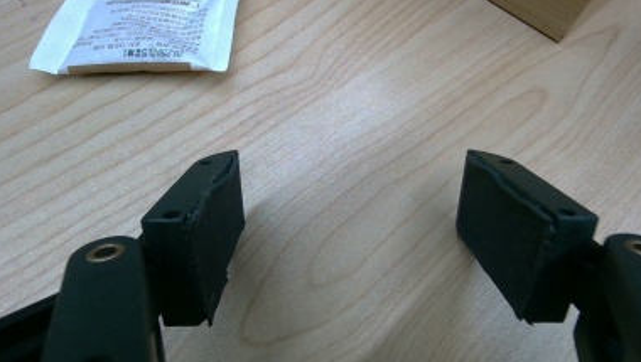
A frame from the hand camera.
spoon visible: No.
